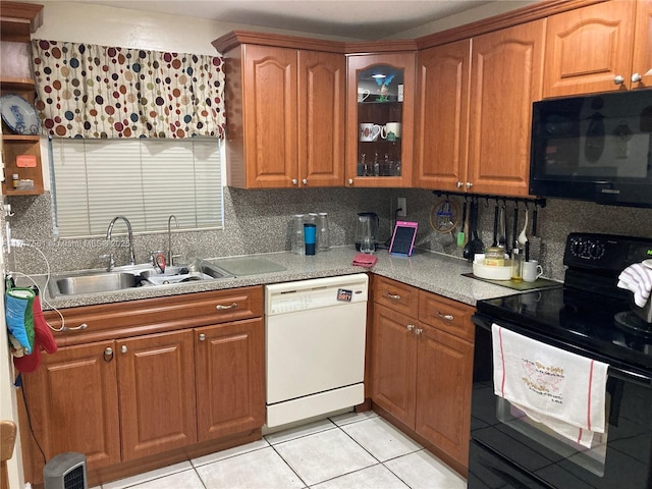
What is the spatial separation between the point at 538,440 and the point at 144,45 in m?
2.70

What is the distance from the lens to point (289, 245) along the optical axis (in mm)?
3471

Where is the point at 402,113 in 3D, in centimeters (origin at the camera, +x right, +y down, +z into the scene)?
(45, -76, 313)

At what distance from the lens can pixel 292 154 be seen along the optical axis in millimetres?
3098

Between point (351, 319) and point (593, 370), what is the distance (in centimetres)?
142

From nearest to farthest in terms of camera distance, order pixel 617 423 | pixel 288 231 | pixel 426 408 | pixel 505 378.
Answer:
pixel 617 423, pixel 505 378, pixel 426 408, pixel 288 231

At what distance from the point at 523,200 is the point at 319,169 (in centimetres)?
116

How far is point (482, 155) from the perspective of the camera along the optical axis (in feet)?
8.83

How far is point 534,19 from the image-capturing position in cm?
238

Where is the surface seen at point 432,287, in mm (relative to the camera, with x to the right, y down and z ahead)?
(510, 207, 2570)

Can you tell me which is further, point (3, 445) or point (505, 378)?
point (505, 378)

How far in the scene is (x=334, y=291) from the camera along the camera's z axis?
2.91 metres

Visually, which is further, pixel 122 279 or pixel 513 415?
pixel 122 279

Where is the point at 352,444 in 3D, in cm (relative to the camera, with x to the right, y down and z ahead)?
(14, 107, 288)

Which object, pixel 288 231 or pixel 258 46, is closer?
pixel 258 46

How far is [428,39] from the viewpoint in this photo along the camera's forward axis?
9.69 ft

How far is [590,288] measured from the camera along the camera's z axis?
2.38m

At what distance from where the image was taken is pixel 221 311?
105 inches

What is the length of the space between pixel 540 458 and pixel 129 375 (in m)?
1.78

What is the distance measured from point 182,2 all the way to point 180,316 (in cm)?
162

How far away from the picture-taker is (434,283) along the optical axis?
260 cm

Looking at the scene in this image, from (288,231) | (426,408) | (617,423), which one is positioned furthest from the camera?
(288,231)

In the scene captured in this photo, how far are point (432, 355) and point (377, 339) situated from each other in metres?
0.48
